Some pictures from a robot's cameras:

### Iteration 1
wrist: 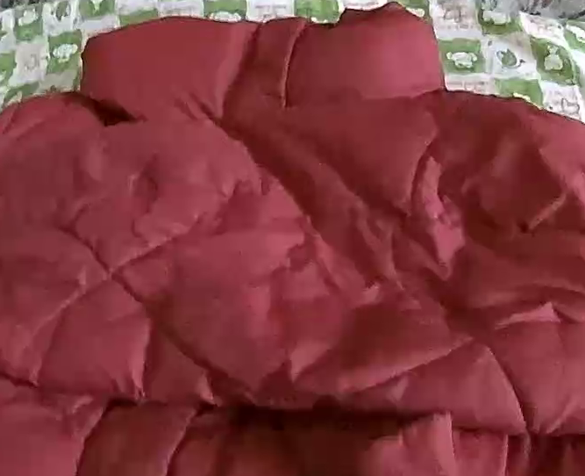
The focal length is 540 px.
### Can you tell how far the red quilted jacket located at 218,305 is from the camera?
8.4 inches

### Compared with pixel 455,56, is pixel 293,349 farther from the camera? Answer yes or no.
no


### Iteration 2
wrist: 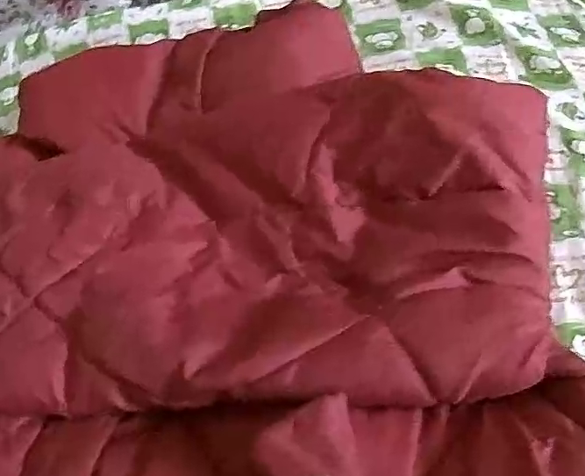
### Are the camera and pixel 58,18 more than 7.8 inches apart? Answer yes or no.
yes

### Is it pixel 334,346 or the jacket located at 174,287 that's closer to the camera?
pixel 334,346

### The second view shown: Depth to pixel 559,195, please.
11.3 inches

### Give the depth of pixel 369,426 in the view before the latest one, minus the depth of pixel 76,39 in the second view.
-11.1 inches

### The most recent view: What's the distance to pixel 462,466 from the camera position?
6.5 inches

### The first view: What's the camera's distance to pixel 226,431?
7.6 inches

